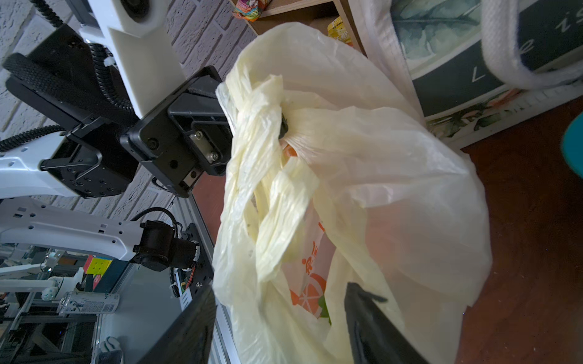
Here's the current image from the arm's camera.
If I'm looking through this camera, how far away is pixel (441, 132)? Around 26.7 cm
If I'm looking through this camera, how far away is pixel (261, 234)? Around 9.0 cm
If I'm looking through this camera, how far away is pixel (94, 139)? Around 19.8 cm
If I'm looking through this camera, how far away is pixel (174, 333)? Around 6.6 cm
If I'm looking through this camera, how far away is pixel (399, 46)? Around 16.9 cm
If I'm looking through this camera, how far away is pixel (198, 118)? Around 14.8 cm
